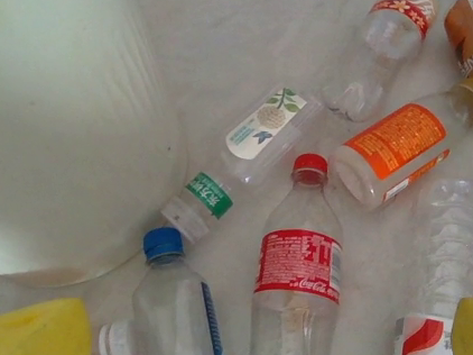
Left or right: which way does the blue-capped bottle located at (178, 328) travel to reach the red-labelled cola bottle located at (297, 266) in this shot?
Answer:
right
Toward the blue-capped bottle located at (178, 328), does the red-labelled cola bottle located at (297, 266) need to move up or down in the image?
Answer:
down
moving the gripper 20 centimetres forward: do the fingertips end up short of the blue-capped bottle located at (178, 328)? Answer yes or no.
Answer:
no
